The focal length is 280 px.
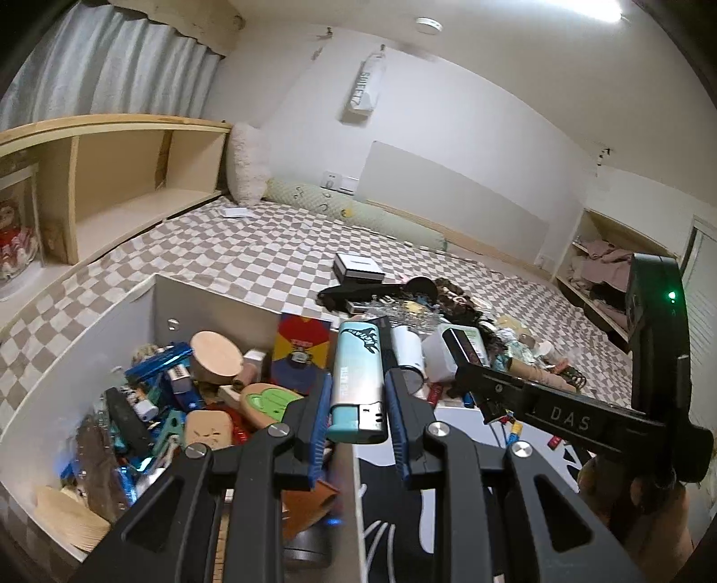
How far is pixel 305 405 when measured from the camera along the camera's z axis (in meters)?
0.094

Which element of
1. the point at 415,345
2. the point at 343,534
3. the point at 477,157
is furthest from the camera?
the point at 477,157

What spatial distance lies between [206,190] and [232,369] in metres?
0.924

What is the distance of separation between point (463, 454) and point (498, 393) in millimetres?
99

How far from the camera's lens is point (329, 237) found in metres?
0.984

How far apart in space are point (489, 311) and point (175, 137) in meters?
1.283

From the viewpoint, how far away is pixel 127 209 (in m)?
0.585

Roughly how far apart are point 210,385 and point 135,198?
0.871 metres

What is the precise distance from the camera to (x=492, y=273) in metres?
1.230

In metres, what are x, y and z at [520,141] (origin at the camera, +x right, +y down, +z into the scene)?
(0.891, -0.898, 1.089)

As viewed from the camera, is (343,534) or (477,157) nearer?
(343,534)

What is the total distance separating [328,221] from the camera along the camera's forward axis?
1110 millimetres

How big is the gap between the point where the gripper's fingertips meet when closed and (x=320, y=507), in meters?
0.119

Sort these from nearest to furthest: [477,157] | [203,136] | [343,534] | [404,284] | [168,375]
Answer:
[343,534], [168,375], [404,284], [203,136], [477,157]

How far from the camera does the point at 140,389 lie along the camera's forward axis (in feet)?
0.610

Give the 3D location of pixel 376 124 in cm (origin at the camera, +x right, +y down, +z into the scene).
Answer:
(9.9, -85.7, 108.5)

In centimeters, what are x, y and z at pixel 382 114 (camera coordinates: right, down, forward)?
(12.6, -90.4, 105.6)

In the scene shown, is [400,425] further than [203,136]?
No

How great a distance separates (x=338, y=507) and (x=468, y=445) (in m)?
0.160

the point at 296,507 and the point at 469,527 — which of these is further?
the point at 296,507

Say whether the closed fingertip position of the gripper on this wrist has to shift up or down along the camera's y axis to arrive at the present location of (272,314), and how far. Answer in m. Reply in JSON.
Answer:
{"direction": "up", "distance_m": 0.027}

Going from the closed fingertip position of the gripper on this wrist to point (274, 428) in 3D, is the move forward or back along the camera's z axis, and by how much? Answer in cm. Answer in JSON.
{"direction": "back", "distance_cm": 5.3}

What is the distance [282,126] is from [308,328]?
1.206 meters

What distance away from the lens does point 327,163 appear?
118.0 centimetres

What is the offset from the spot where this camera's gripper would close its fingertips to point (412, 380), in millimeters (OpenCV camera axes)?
(89, 78, 283)

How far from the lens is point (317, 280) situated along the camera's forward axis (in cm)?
68.0

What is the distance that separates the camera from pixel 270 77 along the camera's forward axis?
0.922 meters
